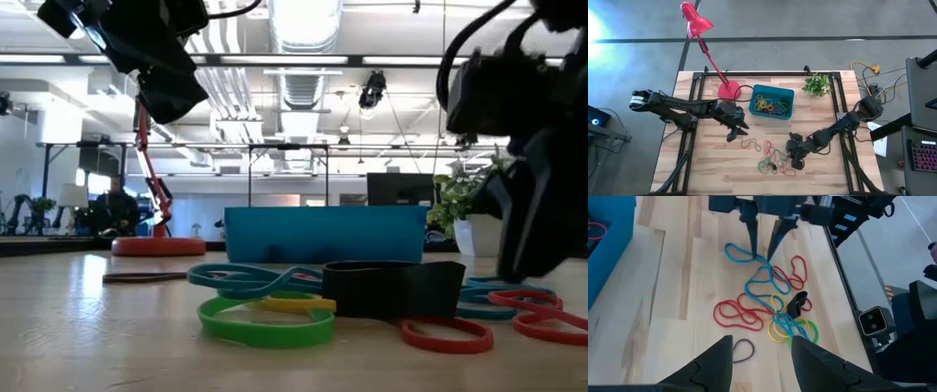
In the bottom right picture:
| lateral move to align with the bin at (588, 276) | 166 millimetres left |
| TCP to the bin at (588, 276) along tool axis | 99 millimetres |
| gripper-frame up/down to the bin at (588, 276) | 19 millimetres up |
